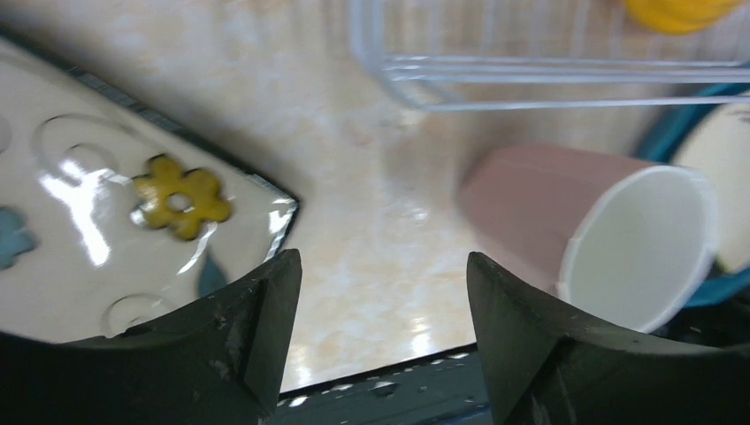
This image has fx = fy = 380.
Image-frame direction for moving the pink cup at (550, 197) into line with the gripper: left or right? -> left
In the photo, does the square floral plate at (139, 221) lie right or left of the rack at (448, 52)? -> left
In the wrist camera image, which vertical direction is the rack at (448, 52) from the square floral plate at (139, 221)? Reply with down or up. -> up
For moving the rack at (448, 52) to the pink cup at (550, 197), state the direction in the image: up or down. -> down
